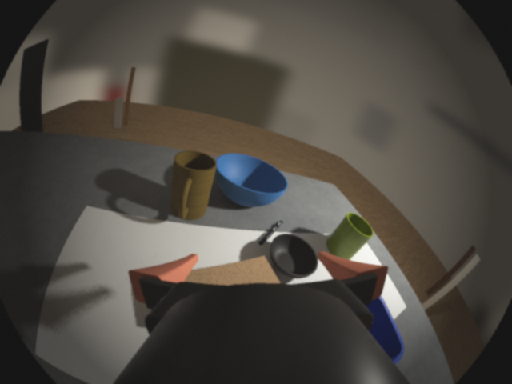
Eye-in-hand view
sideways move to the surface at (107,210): 10in to the left.
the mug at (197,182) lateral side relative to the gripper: Left.
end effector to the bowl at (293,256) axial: 6in.
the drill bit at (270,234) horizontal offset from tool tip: 1in to the right.
